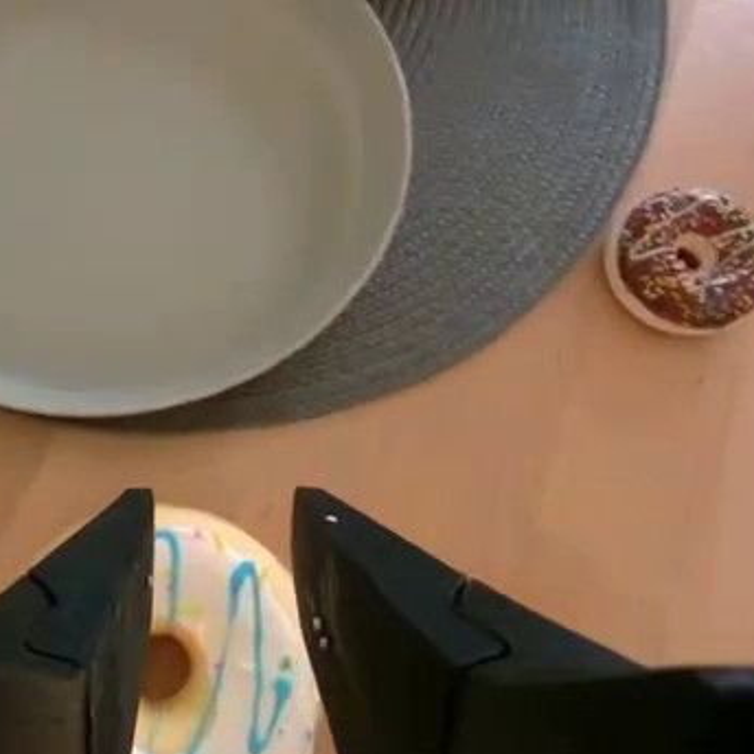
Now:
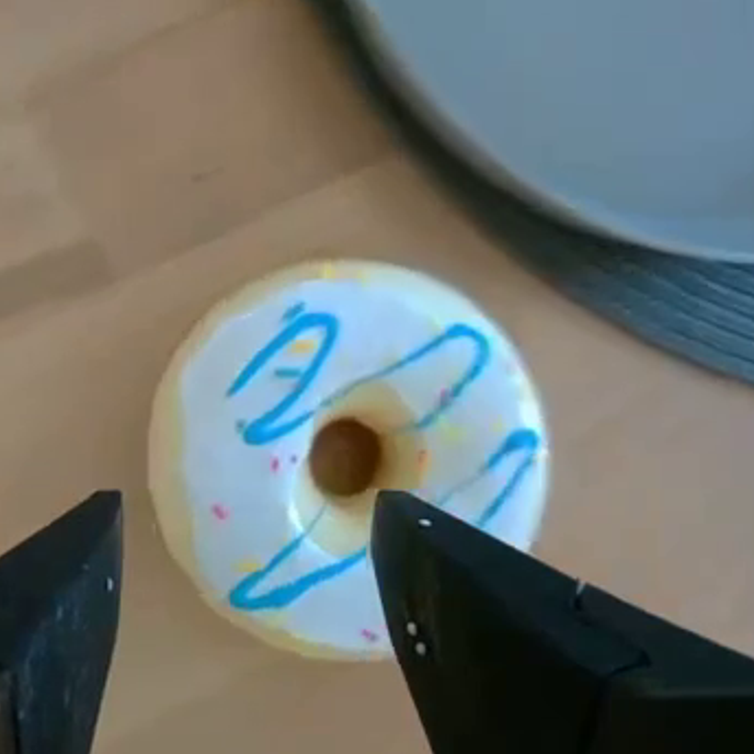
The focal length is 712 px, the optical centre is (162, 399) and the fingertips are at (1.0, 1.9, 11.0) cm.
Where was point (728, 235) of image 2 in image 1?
[316, 306]
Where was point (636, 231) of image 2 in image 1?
[266, 361]
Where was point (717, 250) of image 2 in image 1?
[316, 325]
